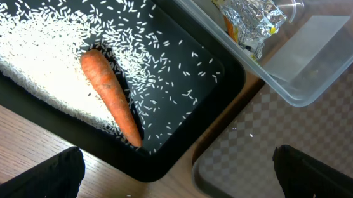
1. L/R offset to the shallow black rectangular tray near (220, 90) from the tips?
Right by 5.8 centimeters.
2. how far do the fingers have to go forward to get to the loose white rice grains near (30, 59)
Approximately 14.8 centimeters.
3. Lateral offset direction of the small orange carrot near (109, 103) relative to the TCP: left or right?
Left.
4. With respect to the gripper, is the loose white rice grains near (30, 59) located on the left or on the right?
Left.
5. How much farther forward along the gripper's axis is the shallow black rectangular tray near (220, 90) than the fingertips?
Approximately 17.1 centimeters.
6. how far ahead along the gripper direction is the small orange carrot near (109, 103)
Approximately 13.3 centimeters.
